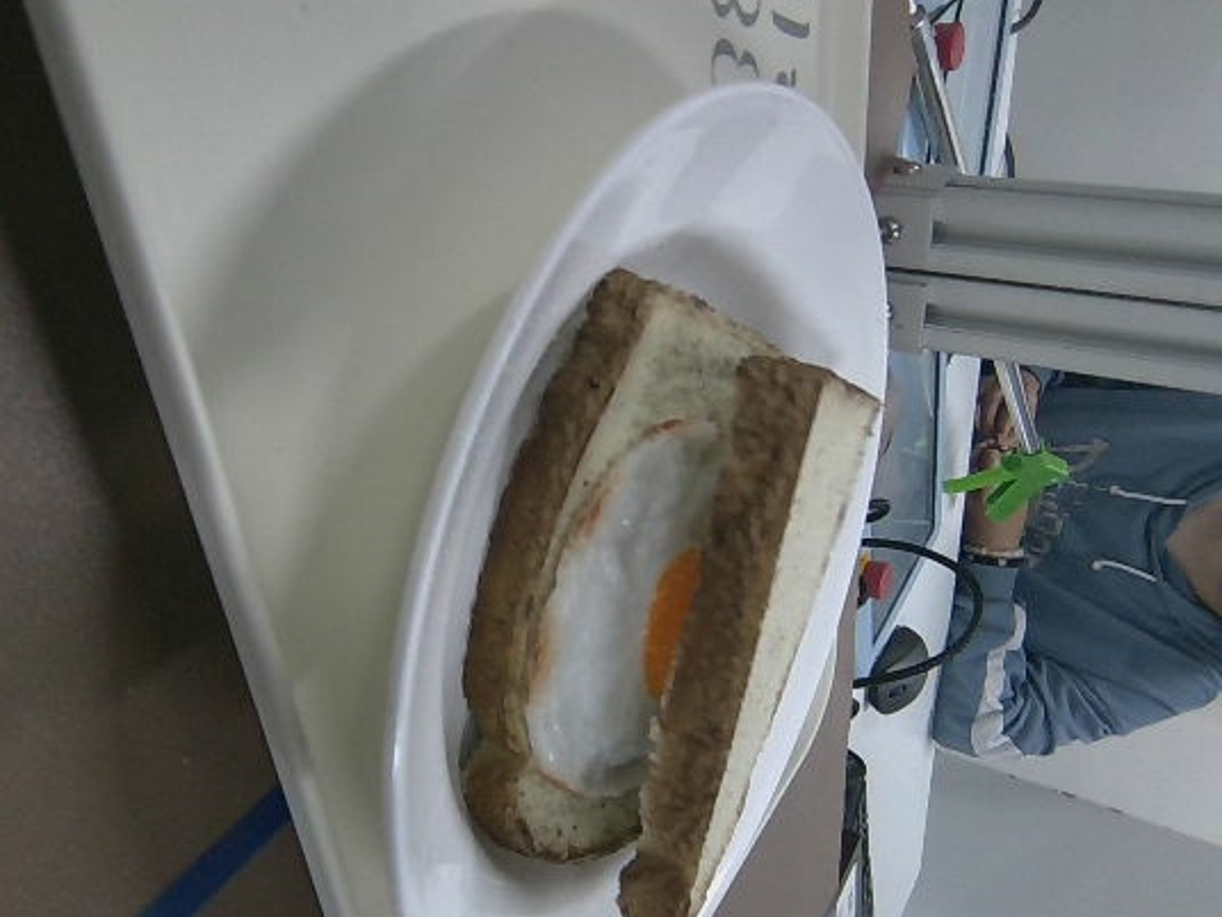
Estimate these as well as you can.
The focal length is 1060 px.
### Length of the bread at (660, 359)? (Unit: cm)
roughly 12.2 centimeters

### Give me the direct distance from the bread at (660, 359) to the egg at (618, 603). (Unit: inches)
roughly 2.1 inches

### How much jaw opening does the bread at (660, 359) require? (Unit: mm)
roughly 65 millimeters

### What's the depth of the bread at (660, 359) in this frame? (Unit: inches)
roughly 8.4 inches

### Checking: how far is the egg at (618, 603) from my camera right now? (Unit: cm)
roughly 22.6 centimeters

